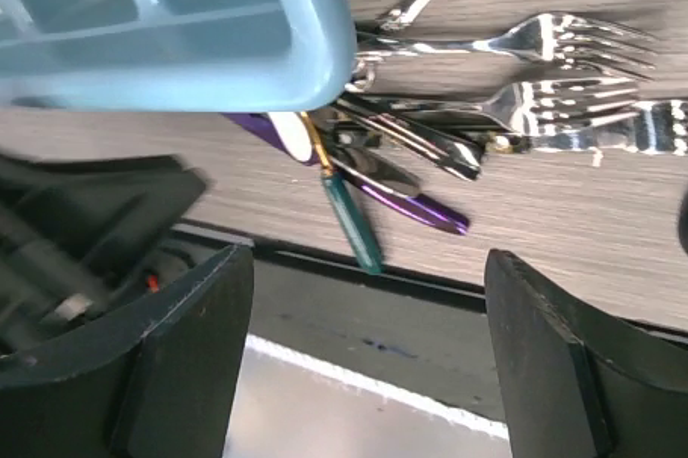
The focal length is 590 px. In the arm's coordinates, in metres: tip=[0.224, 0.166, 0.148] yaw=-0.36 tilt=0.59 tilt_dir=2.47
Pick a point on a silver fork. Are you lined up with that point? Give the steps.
Silver fork: pixel (564, 40)
Spot straight below the gripper: (549, 48)
Gap right in the picture ≈ 0.005 m
Gap up in the picture ≈ 0.004 m
Picture right, in the arm's axes = (cos(yaw), sin(yaw)) = (cos(-0.36), sin(-0.36)) = (0.936, -0.352)
Picture up, in the arm's axes = (-sin(yaw), cos(yaw)) = (0.352, 0.936)
Move = gap right × picture right + gap up × picture up = 0.005 × (0.936, -0.352) + 0.004 × (0.352, 0.936) = (0.006, 0.002) m
New position = tip + move = (0.224, 0.166) + (0.006, 0.002) = (0.230, 0.168) m
Distance to move = √(0.006² + 0.002²) = 0.006 m
Lined up (within 0.02 m)? 0.006 < 0.02, so yes
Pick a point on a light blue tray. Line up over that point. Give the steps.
Light blue tray: pixel (212, 9)
Spot straight below the gripper: (549, 48)
Gap right in the picture ≈ -0.128 m
Gap up in the picture ≈ 0.005 m
Picture right, in the arm's axes = (cos(yaw), sin(yaw)) = (cos(-0.36), sin(-0.36)) = (0.936, -0.352)
Picture up, in the arm's axes = (-sin(yaw), cos(yaw)) = (0.352, 0.936)
Move = gap right × picture right + gap up × picture up = -0.128 × (0.936, -0.352) + 0.005 × (0.352, 0.936) = (-0.118, 0.050) m
New position = tip + move = (0.224, 0.166) + (-0.118, 0.050) = (0.106, 0.216) m
Distance to move = √((-0.118)² + 0.050²) = 0.128 m
Already lined up (within 0.02 m)? 0.128 ≥ 0.02, so no
